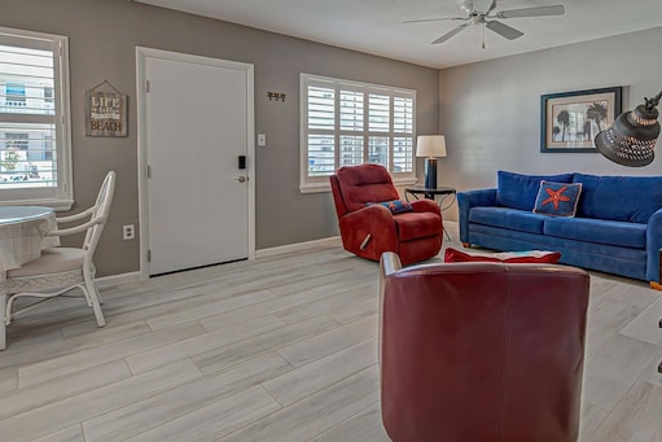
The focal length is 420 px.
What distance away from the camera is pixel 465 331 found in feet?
4.44

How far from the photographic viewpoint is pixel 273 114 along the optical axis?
4454 mm

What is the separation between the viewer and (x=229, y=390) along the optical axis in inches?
80.3

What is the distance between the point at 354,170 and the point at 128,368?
10.3ft

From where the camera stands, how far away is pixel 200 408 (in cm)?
190

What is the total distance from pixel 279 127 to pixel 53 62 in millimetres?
2060

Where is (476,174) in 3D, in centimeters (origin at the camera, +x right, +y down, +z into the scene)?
(205, -66, 595)

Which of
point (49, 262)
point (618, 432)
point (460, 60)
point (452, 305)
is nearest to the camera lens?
point (452, 305)

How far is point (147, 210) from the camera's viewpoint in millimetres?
3712

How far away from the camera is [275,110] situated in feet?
14.6

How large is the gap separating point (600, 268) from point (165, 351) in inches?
144

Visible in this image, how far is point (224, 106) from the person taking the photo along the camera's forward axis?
407 centimetres

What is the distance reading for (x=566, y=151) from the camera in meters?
4.96

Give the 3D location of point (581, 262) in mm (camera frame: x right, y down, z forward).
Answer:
(2330, 383, 3957)

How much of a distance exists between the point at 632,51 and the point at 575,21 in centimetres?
90

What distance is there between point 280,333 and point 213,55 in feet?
9.02

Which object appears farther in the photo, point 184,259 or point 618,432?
point 184,259

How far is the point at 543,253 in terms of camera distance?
4.99 feet

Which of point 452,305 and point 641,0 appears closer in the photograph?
point 452,305

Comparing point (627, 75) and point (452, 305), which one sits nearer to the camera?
point (452, 305)

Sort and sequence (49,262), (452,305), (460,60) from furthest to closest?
1. (460,60)
2. (49,262)
3. (452,305)

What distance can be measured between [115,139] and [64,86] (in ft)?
1.72

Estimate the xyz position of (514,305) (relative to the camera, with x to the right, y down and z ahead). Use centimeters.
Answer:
(57, 26, 133)
